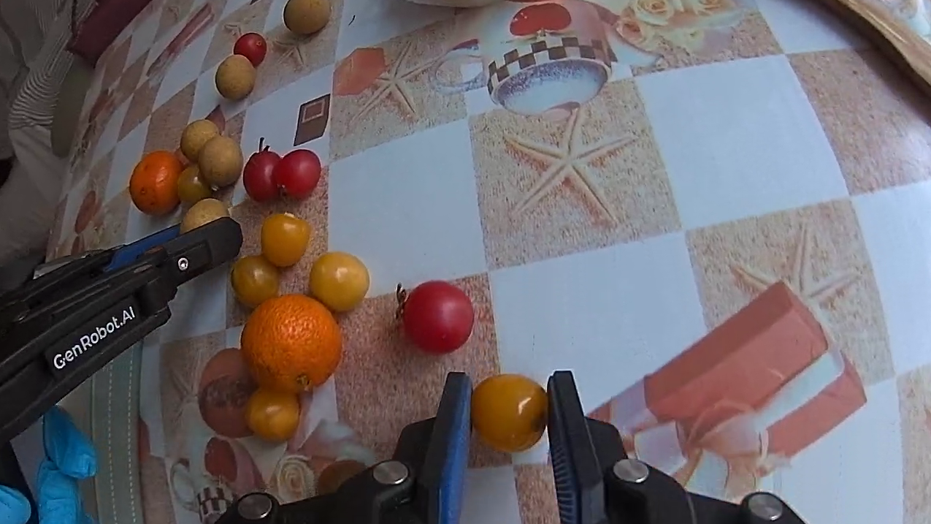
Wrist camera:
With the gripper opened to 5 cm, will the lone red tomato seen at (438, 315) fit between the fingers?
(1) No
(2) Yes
2
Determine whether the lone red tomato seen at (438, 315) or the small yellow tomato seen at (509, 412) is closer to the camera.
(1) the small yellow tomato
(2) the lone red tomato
1
